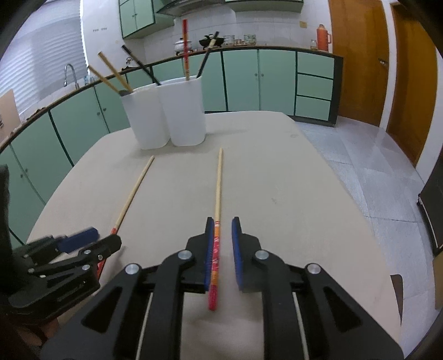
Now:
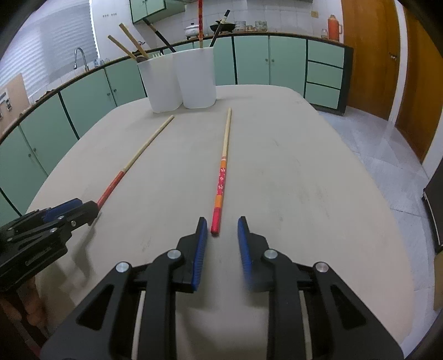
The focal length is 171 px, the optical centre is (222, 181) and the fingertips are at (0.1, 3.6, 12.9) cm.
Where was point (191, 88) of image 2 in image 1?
[178, 125]
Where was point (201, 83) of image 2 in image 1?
[189, 118]
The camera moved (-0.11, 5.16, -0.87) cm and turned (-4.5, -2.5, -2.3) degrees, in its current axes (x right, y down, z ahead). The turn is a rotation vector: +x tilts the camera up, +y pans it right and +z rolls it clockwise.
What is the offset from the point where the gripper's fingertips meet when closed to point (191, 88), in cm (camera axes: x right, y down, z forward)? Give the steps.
Match in image 1: (178, 125)
Lens distortion: too large to triangulate
Estimated depth ~ 28.3 cm
Right of the camera ~ -5.8 cm
Down from the camera ~ -17.5 cm
Offset = (right, down, depth) - fingertips = (-5.8, -17.5, 28.3) - (0.1, 3.6, 12.9) = (-5.9, -21.1, 15.4) cm
Is that point where the fingertips would close? no
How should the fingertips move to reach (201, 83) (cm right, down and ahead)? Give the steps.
Match in image 1: (189, 118)
Lens distortion: too large to triangulate
Estimated depth ~ 27.5 cm
Right of the camera ~ -3.9 cm
Down from the camera ~ -18.1 cm
Offset = (right, down, depth) - fingertips = (-3.9, -18.1, 27.5) - (0.1, 3.6, 12.9) = (-4.0, -21.7, 14.6) cm
Is that point where the fingertips would close? no
